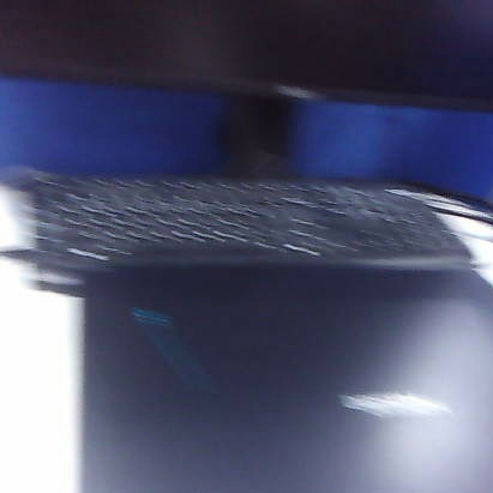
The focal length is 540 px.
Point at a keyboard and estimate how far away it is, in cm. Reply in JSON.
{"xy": [90, 222], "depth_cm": 46.3}
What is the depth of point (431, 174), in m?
0.84
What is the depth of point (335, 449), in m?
0.28
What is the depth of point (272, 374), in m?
0.32
